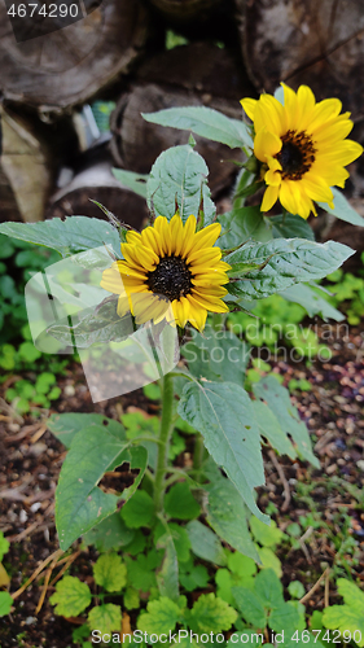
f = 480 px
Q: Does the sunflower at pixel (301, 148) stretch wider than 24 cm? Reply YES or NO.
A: NO.
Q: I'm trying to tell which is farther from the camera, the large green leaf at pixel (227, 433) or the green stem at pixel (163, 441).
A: The green stem.
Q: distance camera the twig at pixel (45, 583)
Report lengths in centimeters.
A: Around 45.0 cm.
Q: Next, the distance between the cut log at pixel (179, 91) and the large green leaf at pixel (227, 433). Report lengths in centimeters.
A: Around 50.3 cm.
